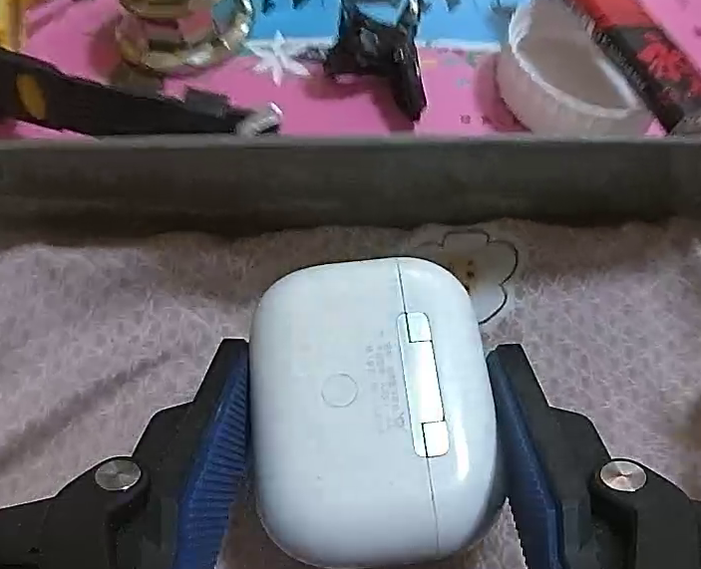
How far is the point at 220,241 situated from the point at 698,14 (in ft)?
0.644

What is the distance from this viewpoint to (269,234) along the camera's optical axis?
0.493 ft

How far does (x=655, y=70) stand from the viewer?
137 millimetres

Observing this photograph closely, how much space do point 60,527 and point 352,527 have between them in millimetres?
46

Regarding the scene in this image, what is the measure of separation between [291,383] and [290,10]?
12.5cm

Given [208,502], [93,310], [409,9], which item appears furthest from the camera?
[409,9]

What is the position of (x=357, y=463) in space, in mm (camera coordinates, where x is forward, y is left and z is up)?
(98, -1, -29)

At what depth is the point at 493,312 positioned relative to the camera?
6.02 inches

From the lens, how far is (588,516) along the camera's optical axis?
75 mm

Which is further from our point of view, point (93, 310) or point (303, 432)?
point (93, 310)

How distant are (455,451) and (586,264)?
8.1 centimetres

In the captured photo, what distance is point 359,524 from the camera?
0.096 m

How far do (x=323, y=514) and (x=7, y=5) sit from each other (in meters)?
0.140

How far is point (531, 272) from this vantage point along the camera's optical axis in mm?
156

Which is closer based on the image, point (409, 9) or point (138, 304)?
point (138, 304)

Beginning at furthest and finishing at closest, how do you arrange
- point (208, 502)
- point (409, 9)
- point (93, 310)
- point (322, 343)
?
point (409, 9), point (93, 310), point (322, 343), point (208, 502)

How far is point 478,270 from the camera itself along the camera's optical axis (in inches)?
6.15

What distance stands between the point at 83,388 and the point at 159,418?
0.151 feet

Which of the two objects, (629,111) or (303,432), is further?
(629,111)

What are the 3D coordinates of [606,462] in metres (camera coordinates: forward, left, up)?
(0.081, -0.036, -0.027)

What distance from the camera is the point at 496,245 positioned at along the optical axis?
15.6 cm

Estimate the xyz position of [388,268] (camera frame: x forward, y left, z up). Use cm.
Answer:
(11.5, -0.7, 0.3)

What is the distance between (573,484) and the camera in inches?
3.14
